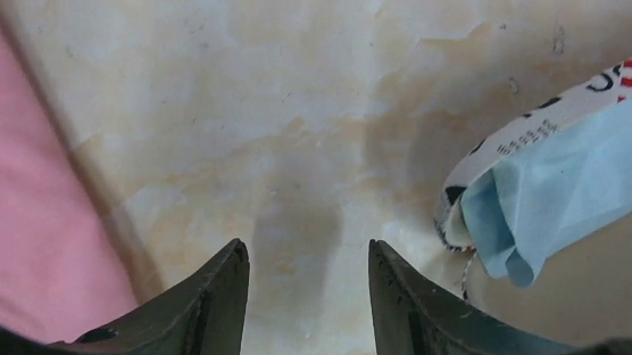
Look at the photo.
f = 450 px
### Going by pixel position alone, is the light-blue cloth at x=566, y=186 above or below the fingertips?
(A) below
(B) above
(B)

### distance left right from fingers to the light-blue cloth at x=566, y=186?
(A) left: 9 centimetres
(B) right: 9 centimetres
(B)

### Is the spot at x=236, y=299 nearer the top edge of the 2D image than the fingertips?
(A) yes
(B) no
(B)

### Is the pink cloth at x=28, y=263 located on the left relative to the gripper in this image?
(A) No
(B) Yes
(B)

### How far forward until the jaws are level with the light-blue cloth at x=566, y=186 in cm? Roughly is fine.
2 centimetres.

